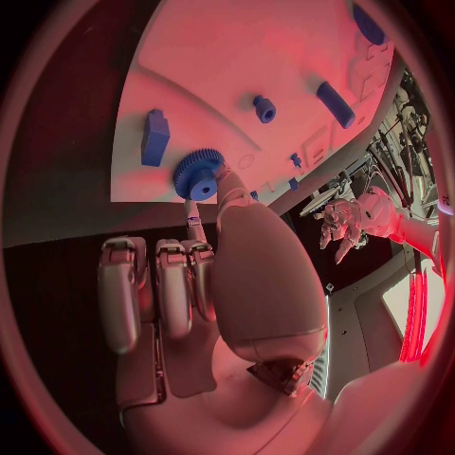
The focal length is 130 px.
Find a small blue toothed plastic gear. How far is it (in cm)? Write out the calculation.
Position in the image: (197, 174)
Endpoints: (175, 168), (215, 178)
Size in pixels = √((215 − 175)² + (178 − 168)²) = 41 px
Actual size ≈ 4.0 cm
Distance from the camera = focal length × actual size / size in pixels = 130 × 4.0 / 41 = 12.7 cm
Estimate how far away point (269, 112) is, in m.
0.073
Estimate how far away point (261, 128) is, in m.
0.104
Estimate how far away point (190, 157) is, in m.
0.109
